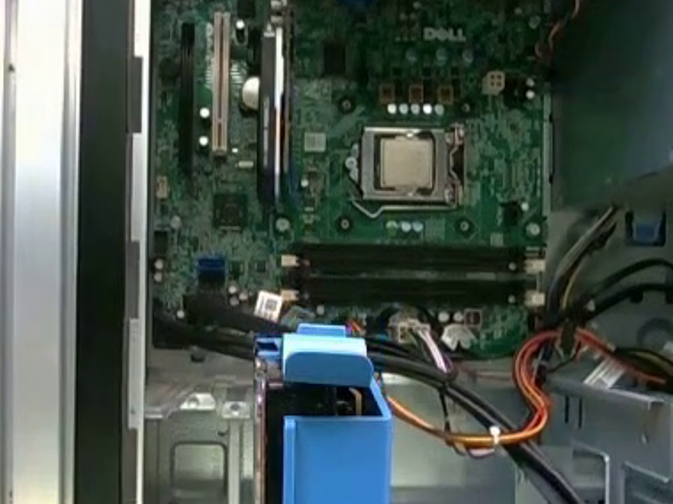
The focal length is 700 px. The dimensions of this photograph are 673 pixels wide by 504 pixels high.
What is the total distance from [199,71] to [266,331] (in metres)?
0.179

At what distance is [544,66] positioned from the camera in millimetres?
464

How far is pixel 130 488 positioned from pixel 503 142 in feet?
1.019

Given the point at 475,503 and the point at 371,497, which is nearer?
the point at 371,497

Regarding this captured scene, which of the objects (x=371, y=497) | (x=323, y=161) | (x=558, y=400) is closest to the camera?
(x=371, y=497)

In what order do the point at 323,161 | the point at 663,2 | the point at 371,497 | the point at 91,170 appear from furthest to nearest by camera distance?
the point at 323,161
the point at 663,2
the point at 91,170
the point at 371,497

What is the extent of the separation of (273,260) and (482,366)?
0.145 meters

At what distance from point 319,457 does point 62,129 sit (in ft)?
1.273

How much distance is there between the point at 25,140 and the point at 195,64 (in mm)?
122

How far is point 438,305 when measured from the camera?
438 millimetres

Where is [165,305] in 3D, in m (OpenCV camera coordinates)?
(-0.105, 0.033, 0.421)

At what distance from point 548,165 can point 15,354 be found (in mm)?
361

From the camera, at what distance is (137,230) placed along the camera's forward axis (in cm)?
28.1

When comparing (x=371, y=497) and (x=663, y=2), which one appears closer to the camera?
(x=371, y=497)

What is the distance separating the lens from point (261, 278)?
0.430 metres

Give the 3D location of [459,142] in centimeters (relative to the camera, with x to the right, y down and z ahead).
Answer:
(7.5, -6.7, 45.0)

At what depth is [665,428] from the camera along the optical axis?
1.025 feet

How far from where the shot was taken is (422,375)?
0.376 meters

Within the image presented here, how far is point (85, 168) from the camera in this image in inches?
10.79

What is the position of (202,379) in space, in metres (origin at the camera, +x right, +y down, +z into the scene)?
(-0.084, 0.080, 0.431)

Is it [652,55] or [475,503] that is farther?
[475,503]

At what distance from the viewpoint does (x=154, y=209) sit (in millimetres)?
427

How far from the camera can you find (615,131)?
1.277 feet
